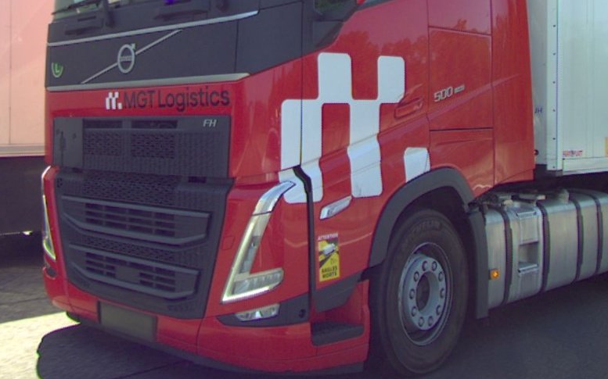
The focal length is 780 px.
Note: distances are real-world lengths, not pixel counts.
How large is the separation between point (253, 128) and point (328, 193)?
60cm

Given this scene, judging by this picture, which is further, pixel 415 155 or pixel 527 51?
pixel 527 51

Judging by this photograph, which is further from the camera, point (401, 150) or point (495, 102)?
point (495, 102)

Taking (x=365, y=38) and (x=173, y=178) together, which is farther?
(x=173, y=178)

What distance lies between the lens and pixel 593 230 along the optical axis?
22.1ft

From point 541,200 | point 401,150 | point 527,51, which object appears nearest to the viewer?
point 401,150

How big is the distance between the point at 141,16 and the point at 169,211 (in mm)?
1320

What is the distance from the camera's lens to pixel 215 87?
184 inches

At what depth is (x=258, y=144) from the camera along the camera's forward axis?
447 centimetres

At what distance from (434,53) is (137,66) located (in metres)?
1.96

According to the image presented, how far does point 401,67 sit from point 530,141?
1.71 metres

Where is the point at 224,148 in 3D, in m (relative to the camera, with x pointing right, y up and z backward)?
(-0.48, 0.24, -4.68)

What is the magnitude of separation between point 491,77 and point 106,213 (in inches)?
112

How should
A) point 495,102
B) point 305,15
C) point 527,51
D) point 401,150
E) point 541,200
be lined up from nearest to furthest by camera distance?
point 305,15
point 401,150
point 495,102
point 527,51
point 541,200

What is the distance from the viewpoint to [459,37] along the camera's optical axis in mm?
5034

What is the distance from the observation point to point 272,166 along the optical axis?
174 inches

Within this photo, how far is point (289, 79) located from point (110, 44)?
180cm

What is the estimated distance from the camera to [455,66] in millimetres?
5025

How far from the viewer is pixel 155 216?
16.9 feet

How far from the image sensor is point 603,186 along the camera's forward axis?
707 centimetres

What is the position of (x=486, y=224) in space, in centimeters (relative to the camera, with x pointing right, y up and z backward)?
(122, -22, -564)

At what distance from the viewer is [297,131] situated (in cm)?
429

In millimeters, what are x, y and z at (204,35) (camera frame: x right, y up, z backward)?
(-613, 920, -4743)
